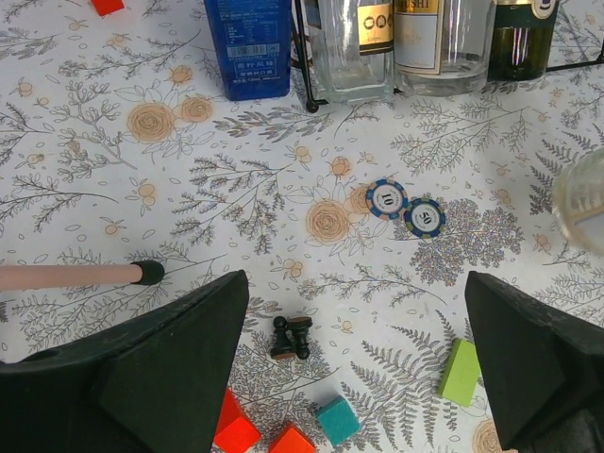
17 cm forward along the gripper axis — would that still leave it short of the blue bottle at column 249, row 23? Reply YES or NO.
YES.
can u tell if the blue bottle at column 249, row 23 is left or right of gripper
Left.
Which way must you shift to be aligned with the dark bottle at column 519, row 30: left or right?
Right.
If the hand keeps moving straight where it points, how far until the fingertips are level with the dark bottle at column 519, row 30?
~0.295 m.
